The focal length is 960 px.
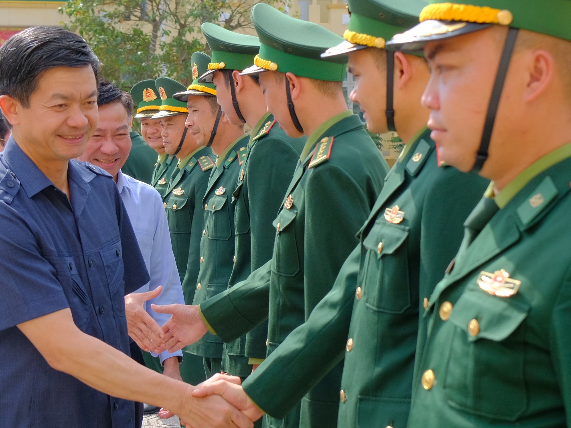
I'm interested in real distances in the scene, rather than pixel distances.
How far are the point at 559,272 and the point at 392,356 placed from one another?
82cm

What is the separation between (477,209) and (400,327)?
512 millimetres

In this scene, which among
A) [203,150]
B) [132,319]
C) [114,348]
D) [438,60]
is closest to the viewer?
[438,60]

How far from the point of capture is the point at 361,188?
3109mm

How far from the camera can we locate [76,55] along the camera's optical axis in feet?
9.21

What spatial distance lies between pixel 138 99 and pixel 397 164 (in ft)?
21.8

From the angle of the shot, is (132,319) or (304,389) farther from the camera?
(132,319)

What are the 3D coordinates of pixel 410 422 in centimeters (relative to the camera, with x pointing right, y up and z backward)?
(24, -40, -183)

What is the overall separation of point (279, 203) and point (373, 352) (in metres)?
1.78

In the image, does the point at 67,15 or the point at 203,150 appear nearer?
the point at 203,150

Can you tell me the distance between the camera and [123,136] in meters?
5.77

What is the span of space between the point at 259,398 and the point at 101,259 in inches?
24.1

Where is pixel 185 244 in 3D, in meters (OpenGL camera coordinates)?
(-0.61, -0.19, -5.97)

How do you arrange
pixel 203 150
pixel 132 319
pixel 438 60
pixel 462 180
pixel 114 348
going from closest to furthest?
pixel 438 60
pixel 462 180
pixel 114 348
pixel 132 319
pixel 203 150

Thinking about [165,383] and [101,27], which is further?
[101,27]

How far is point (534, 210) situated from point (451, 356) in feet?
1.00

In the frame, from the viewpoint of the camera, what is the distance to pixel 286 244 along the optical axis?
11.0 feet

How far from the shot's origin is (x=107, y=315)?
9.35ft

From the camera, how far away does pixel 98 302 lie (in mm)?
2823

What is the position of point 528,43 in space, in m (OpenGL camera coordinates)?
(0.47, 0.33, -1.83)

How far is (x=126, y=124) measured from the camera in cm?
581

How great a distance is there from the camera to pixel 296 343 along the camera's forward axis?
2.74 metres

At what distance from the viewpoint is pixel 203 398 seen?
3008 mm
